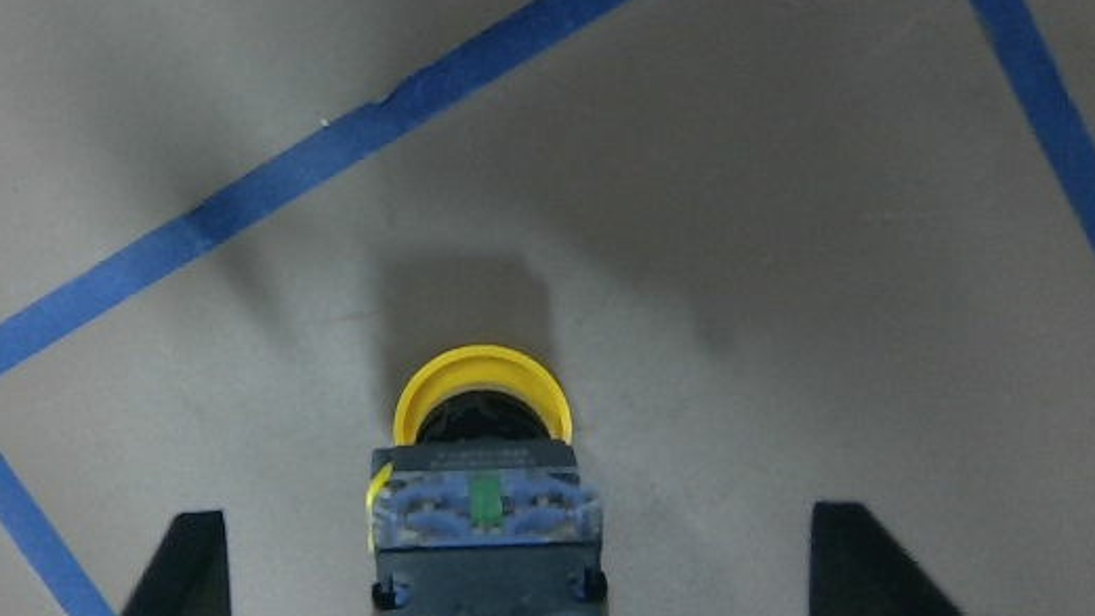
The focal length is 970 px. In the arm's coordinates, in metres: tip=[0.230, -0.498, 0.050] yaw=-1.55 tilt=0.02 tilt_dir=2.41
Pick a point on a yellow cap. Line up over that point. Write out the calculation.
Yellow cap: pixel (476, 366)
Going straight down, the gripper lands at: (512, 530)
Error right in the image ~ -0.005 m
Error up in the image ~ 0.010 m
Image right, in the arm's axes = (cos(yaw), sin(yaw)) = (cos(-1.55), sin(-1.55)) = (0.021, -1.000)
Image up, in the arm's axes = (-sin(yaw), cos(yaw)) = (1.000, 0.021)
Move = error right * image right + error up * image up = -0.005 * (0.021, -1.000) + 0.010 * (1.000, 0.021) = (0.010, 0.005) m
Target = tip + move = (0.230, -0.498) + (0.010, 0.005) = (0.240, -0.493) m
Distance to move = sqrt(0.010**2 + 0.005**2) = 0.011 m
Lined up to begin with (within 0.02 m)? 0.011 < 0.02, so yes
